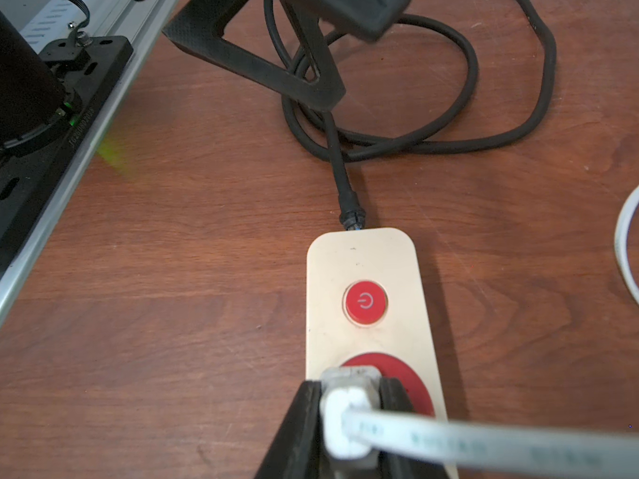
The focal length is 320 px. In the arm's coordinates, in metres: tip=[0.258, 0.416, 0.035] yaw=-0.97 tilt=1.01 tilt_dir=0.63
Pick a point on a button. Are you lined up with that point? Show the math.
Button: pixel (366, 298)
Where the gripper would land, going straight down: (355, 400)
Error right in the image ≈ 0.003 m
Error up in the image ≈ 0.032 m
Image right, in the arm's axes = (cos(yaw), sin(yaw)) = (cos(-0.97), sin(-0.97)) = (0.565, -0.825)
Image up, in the arm's axes = (-sin(yaw), cos(yaw)) = (0.825, 0.565)
Move = error right · image right + error up · image up = 0.003 · (0.565, -0.825) + 0.032 · (0.825, 0.565) = (0.028, 0.016) m
Goal = tip + move = (0.258, 0.416) + (0.028, 0.016) = (0.286, 0.432) m
Distance to move = √(0.028² + 0.016²) = 0.032 m
Lined up (within 0.02 m)? 0.032 ≥ 0.02, so no
